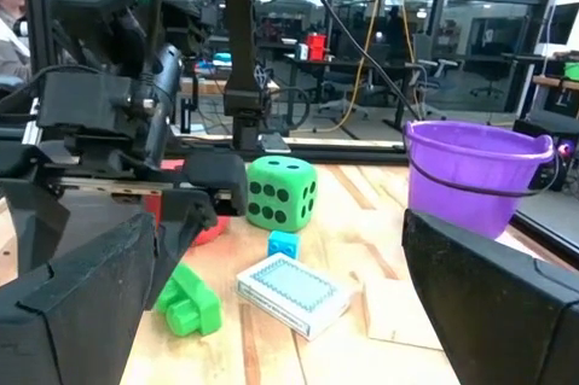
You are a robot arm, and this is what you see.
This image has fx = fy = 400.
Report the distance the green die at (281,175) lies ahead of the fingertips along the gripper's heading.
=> 349 millimetres
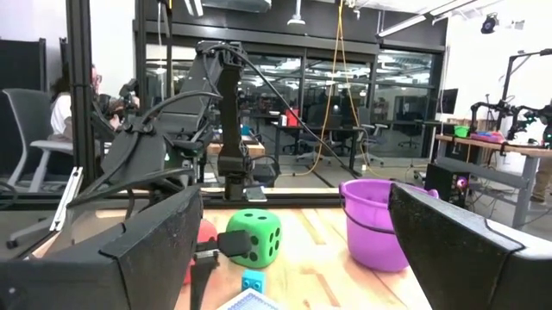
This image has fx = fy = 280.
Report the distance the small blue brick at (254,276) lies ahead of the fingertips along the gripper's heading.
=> 215 millimetres
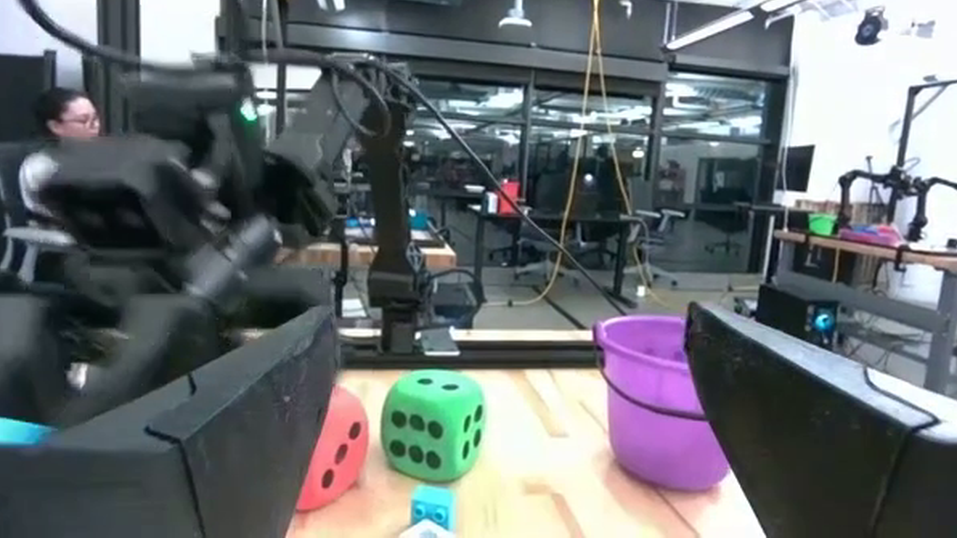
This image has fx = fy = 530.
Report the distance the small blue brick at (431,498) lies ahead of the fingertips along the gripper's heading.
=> 209 millimetres
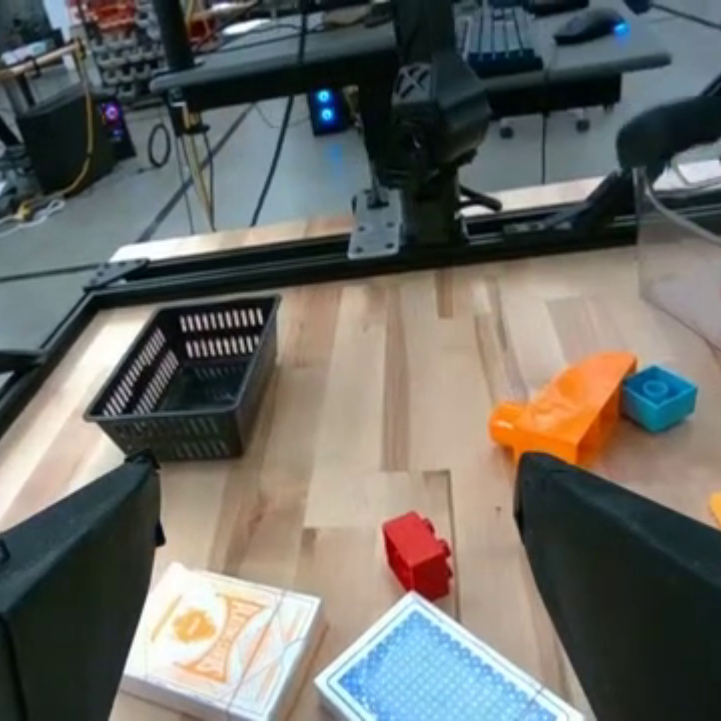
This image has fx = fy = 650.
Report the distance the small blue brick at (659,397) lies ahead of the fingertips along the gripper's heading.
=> 256 millimetres
